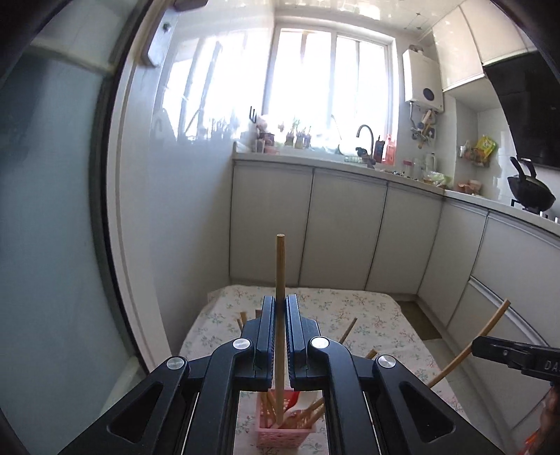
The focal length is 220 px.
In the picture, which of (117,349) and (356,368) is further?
(117,349)

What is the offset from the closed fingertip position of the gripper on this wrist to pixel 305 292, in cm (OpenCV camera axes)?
(7.9, 12.0, 57.3)

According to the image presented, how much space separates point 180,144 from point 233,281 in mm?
901

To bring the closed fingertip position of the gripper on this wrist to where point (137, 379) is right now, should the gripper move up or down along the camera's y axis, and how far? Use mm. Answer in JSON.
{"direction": "down", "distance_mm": 162}

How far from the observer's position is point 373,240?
1.117 meters

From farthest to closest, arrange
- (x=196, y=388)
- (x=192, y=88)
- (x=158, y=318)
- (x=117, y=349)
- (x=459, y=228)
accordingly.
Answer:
1. (x=459, y=228)
2. (x=192, y=88)
3. (x=158, y=318)
4. (x=117, y=349)
5. (x=196, y=388)

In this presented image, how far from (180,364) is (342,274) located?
3.919 ft

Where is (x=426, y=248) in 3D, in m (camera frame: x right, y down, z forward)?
(0.887, 0.018, 1.109)

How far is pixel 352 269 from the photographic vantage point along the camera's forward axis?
1178mm

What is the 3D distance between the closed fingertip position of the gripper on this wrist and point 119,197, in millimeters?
202

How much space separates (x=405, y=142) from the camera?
139.6 cm

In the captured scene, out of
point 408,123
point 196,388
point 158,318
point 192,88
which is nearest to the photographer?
point 196,388

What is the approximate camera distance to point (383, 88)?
1.371 meters

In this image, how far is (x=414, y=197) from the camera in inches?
40.23

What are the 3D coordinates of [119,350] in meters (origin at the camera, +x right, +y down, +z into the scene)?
(-0.218, 0.141, 0.203)

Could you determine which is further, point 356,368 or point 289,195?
point 289,195

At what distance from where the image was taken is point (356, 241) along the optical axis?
112.4cm

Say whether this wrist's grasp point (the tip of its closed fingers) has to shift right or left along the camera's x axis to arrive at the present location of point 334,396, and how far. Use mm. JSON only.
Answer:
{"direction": "right", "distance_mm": 17}

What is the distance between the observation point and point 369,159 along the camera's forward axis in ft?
4.347

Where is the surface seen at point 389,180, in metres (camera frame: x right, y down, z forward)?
(0.571, -0.346, 0.998)

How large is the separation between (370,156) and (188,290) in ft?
4.546

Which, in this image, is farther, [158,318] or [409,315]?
[409,315]

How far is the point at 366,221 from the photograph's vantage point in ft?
3.557

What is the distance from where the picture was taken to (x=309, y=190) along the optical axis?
1053 mm

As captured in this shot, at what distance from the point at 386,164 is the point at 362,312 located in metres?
1.375

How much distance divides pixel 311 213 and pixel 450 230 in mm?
814

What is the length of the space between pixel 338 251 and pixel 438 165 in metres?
1.205
